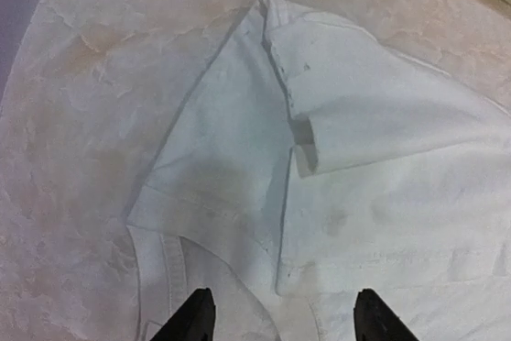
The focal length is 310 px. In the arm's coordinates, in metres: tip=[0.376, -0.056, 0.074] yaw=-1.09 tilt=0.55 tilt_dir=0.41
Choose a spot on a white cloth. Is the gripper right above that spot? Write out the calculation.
White cloth: pixel (407, 154)
Where the gripper would land: (278, 256)
Offset right in the picture ~ 0.074 m
Offset up in the picture ~ 0.056 m
Picture right, in the arm's axes = (cos(yaw), sin(yaw)) = (cos(-1.09), sin(-1.09)) = (0.462, -0.887)
Picture up, in the arm's axes = (-sin(yaw), cos(yaw)) = (0.887, 0.462)
Move = offset right * picture right + offset up * picture up = 0.074 * (0.462, -0.887) + 0.056 * (0.887, 0.462) = (0.084, -0.040) m
New position = tip + move = (0.376, -0.056) + (0.084, -0.040) = (0.460, -0.096) m
Length of the move = sqrt(0.084**2 + (-0.040)**2) = 0.093 m
Lined up (within 0.02 m)? 0.093 >= 0.02, so no
